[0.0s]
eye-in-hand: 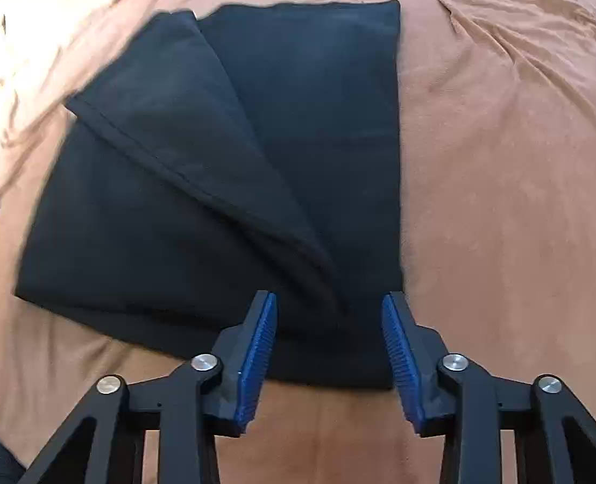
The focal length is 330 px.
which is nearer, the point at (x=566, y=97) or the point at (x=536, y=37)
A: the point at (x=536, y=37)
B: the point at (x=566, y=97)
B: the point at (x=566, y=97)
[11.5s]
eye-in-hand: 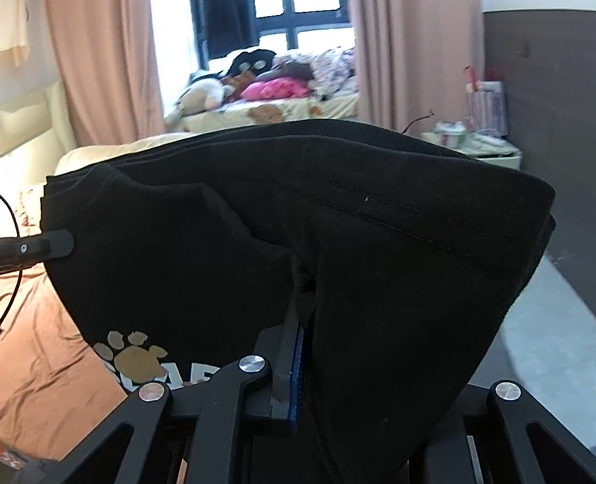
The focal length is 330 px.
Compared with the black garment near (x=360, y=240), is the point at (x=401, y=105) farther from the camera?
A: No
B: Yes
B: Yes
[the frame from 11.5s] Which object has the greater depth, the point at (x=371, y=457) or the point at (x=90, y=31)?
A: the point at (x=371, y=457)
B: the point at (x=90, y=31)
B: the point at (x=90, y=31)
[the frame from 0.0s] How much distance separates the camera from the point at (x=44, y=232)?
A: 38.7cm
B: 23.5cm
B: 23.5cm
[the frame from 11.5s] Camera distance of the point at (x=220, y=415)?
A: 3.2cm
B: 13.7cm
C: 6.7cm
C: 6.7cm
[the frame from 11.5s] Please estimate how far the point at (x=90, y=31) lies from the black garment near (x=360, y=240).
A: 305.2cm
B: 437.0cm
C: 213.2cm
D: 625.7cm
C: 213.2cm
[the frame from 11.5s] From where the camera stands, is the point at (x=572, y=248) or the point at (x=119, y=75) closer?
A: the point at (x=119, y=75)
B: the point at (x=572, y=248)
B: the point at (x=572, y=248)
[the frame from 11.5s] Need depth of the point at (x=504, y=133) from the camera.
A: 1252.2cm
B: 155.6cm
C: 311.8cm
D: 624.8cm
B: 155.6cm
